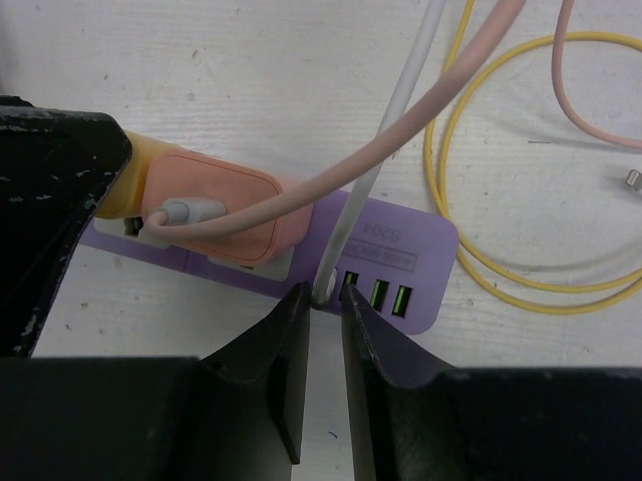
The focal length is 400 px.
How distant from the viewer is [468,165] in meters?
0.175

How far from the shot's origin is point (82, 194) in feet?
0.294

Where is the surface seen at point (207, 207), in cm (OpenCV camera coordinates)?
(-3.2, -1.0, 10.5)

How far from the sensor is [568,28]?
6.53 inches

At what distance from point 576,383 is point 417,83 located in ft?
0.539

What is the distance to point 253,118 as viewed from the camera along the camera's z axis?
0.589 feet

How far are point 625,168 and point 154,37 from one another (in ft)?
0.716

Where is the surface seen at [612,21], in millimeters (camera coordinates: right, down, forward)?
(119, -95, 164)

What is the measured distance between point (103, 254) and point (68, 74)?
0.086m

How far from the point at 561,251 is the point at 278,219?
0.449 ft

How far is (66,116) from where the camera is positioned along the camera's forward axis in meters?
0.083

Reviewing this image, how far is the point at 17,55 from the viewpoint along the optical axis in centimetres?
18.3

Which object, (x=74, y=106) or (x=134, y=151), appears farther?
(x=74, y=106)

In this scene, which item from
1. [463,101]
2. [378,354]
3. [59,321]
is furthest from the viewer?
[59,321]

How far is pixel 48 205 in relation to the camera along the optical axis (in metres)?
0.082

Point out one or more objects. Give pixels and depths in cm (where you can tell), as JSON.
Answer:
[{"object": "white USB plug", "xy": [323, 287], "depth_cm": 14.3}, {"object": "white cable", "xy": [358, 196]}]

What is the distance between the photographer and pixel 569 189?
0.174 m

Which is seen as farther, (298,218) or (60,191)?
(298,218)
